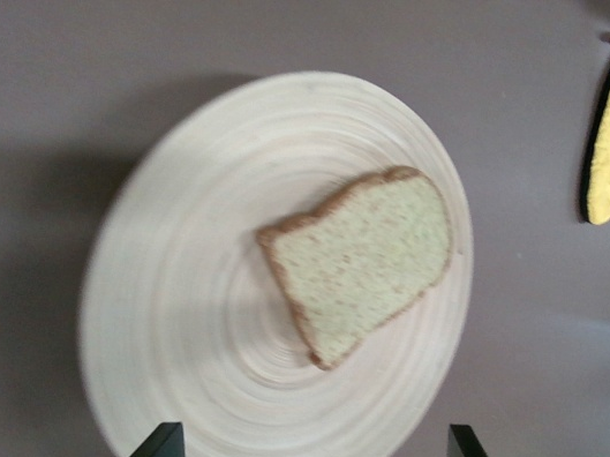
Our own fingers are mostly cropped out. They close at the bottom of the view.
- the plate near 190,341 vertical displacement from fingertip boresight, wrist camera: 1.7 cm up
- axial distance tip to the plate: 11.0 cm
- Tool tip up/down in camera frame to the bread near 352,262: up
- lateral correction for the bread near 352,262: right
